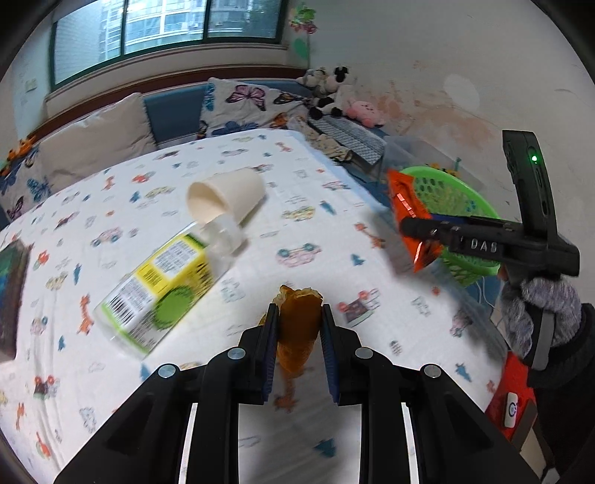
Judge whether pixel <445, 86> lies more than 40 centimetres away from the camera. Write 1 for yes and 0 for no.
1
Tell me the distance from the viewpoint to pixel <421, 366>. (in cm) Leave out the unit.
18.6
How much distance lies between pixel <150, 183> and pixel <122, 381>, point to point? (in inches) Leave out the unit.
12.4
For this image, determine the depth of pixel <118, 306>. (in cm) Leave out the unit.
13.1
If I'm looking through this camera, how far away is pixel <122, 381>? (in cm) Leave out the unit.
13.7
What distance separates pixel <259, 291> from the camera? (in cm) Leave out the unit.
22.4
